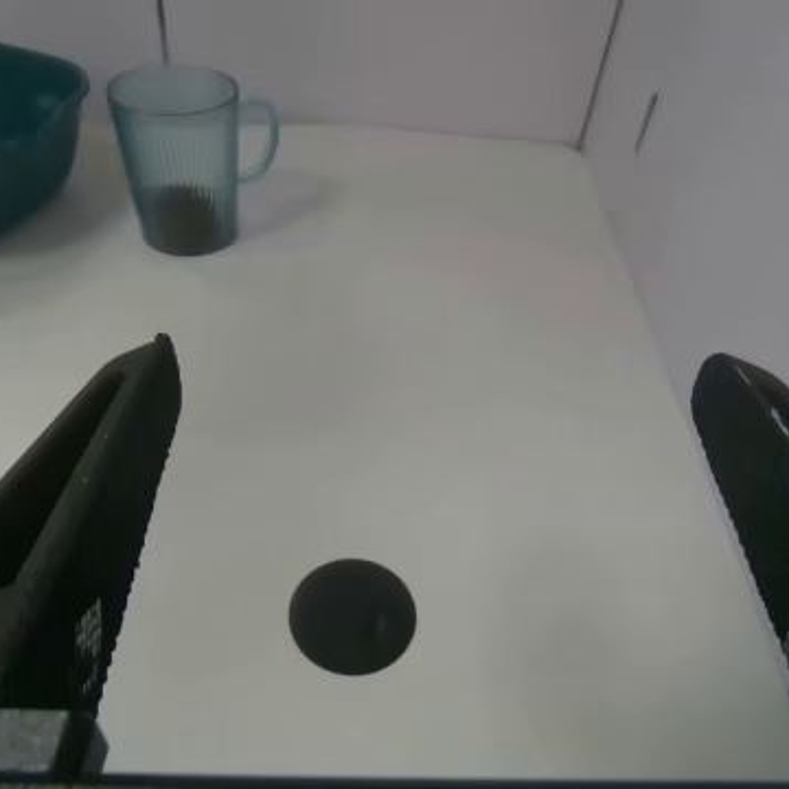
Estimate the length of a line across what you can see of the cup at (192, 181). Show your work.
Actual size ≈ 12.8 cm
Edges: (192, 69), (192, 255)
Size in the image = 255 - 69 = 186 px
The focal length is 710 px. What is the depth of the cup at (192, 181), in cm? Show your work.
Depth = focal length * actual size / size in the image = 710 * 12.8 / 186 = 48.9 cm
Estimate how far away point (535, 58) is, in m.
0.640
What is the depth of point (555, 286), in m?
0.527
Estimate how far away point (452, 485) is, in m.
0.386
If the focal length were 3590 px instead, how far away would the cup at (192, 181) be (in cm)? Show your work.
Depth = focal length * actual size / size in the image = 3590 * 12.8 / 186 = 247.1 cm
